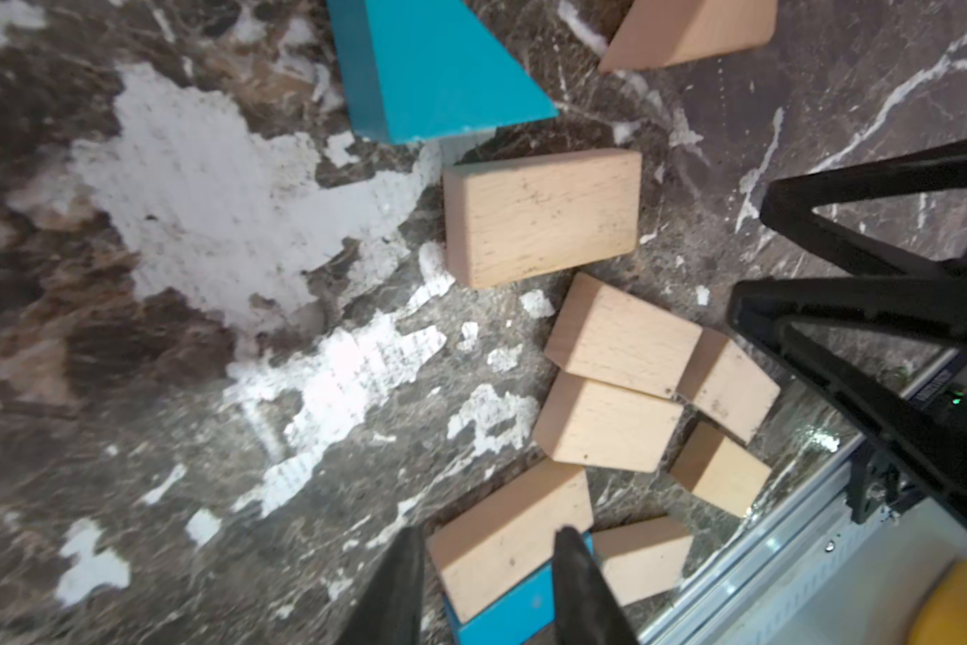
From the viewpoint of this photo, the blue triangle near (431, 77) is 0.090 m away.
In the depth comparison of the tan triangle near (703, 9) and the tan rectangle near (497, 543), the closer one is the tan triangle.
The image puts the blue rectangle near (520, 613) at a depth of 0.178 m.
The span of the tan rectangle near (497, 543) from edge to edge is 0.032 m.
